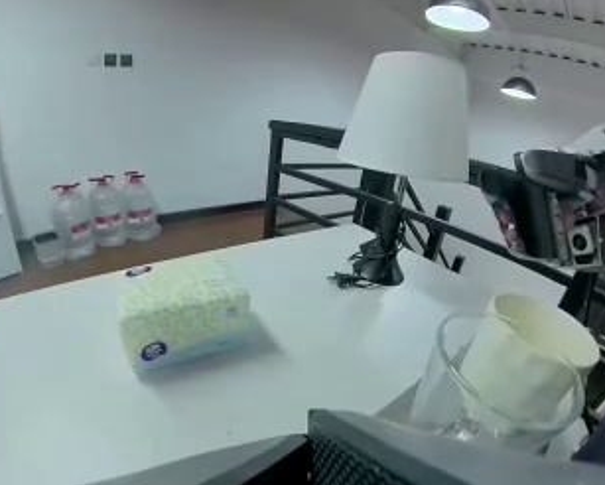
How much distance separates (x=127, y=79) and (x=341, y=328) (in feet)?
7.972

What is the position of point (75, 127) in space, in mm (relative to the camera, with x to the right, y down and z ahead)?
(-1621, -871, 1798)

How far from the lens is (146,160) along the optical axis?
7.235ft

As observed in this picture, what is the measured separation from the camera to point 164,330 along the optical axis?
264mm

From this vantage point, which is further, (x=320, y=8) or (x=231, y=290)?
(x=320, y=8)

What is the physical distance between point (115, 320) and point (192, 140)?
2.353 metres

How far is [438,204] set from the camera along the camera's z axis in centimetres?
374.9

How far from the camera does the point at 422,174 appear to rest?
38.9 centimetres

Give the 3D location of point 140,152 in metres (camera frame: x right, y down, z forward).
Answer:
(-1.264, -0.728, 2.155)

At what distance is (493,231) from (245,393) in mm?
3827

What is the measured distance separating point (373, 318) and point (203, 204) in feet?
8.107

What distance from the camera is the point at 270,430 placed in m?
0.236

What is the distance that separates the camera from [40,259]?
1678mm

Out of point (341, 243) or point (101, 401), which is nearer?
point (101, 401)

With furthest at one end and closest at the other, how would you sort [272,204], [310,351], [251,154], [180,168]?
[251,154] > [180,168] > [272,204] > [310,351]

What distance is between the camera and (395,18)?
3.114 m

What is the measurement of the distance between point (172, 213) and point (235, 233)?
0.580 metres

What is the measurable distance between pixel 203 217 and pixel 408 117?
253.5 centimetres

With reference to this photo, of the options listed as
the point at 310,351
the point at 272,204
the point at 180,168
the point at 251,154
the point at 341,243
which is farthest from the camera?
the point at 251,154

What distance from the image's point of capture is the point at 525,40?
2.906 m

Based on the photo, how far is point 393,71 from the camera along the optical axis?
0.387 meters

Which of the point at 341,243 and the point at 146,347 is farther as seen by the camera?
the point at 341,243

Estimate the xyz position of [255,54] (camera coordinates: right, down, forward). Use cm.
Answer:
(-40.7, -166.8, 241.8)
